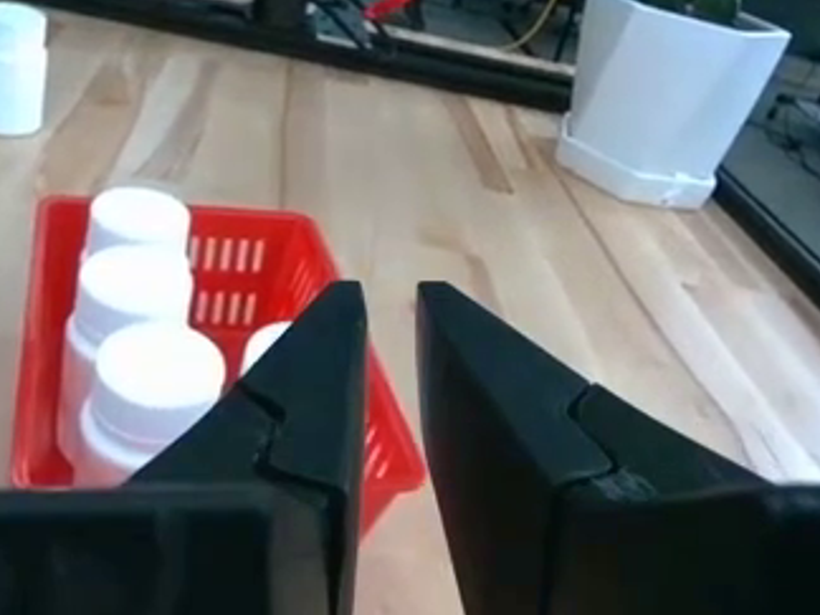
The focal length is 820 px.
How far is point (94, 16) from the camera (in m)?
0.734
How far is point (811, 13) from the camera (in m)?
3.662
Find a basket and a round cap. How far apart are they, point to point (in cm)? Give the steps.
Basket: pixel (264, 264), depth ≈ 35.8 cm
Round cap: pixel (135, 289), depth ≈ 26.0 cm
Gap across the image ≈ 3.3 cm
Depth gap = 35.8 - 26.0 = 9.8 cm
Distance = sqrt(gap across the image^2 + depth gap^2) = sqrt(3.3^2 + 9.8^2) = 10.3 cm
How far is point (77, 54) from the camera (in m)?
0.644
